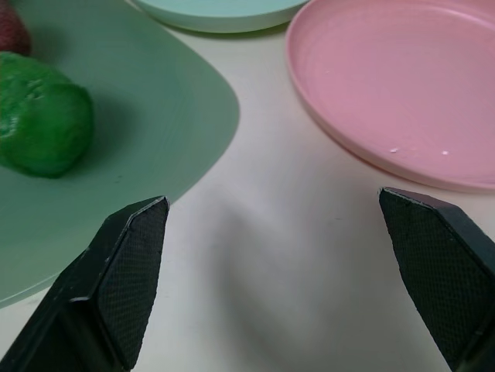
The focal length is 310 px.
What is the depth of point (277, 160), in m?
0.181
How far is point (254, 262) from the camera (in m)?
0.147
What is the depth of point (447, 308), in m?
0.068
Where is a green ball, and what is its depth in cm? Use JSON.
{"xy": [47, 122], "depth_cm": 13.0}
